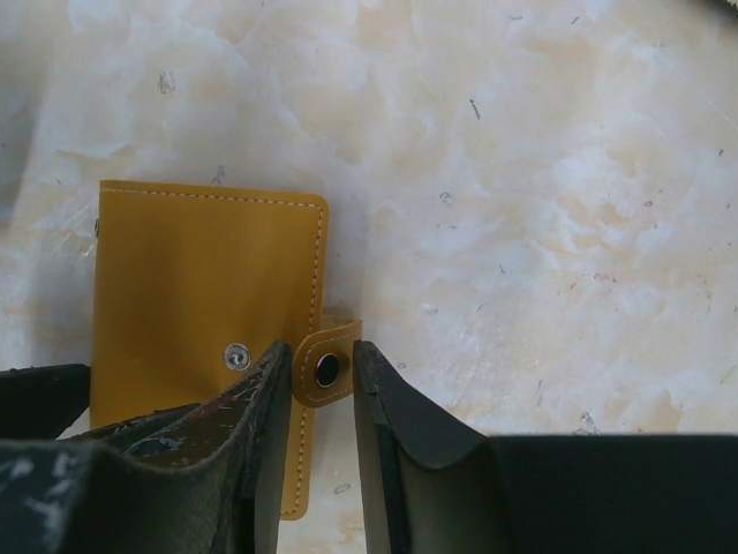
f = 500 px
For this image, determine the depth of the tabletop at 563,173. Round it. Tell me briefly.
The camera is 17 cm from the tabletop at 563,173.
Measure the straight-line distance from the tabletop at 563,173 to the spot at 51,252. Round it. Tell me briefly.
18 cm
For this image, determine the depth of the spot at 326,519. Round it. Tell me briefly.
18 cm, roughly.
how far away is the spot at 23,207 from the spot at 558,148
Round it. Tell me briefly.
My estimate is 19 cm.
What distance is the spot at 51,252 from the camera at? Round it. Tell me briefly.
Roughly 17 cm from the viewpoint.
Give me the range from the camera to the spot at 558,148. Round it. Tell me briefly.
Approximately 17 cm.
